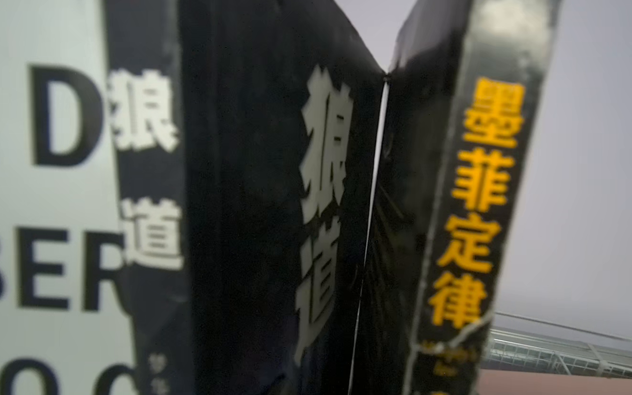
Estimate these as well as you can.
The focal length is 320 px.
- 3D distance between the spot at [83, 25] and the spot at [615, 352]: 51 cm
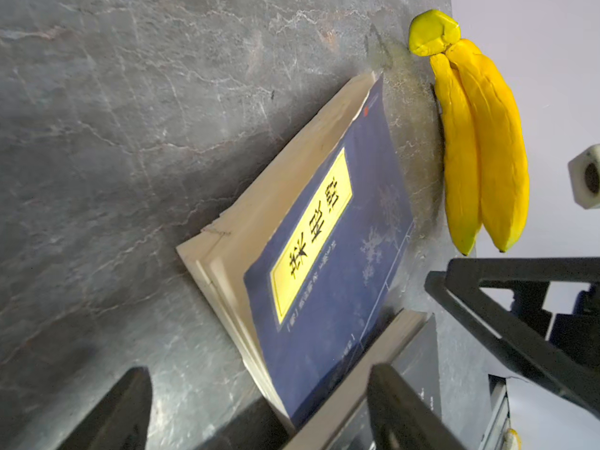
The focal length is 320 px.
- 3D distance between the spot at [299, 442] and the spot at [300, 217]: 10 cm
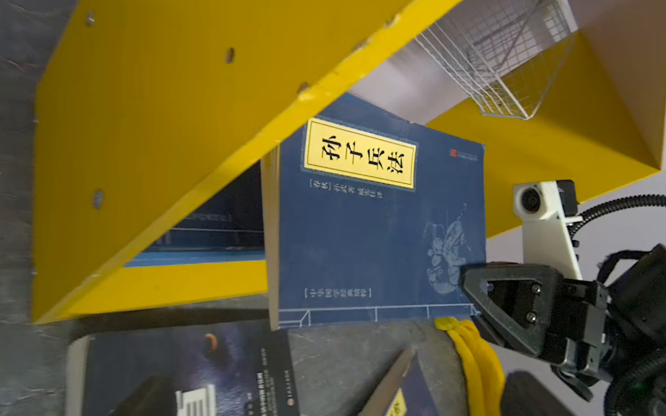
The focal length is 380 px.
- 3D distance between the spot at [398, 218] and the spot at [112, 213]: 17 cm
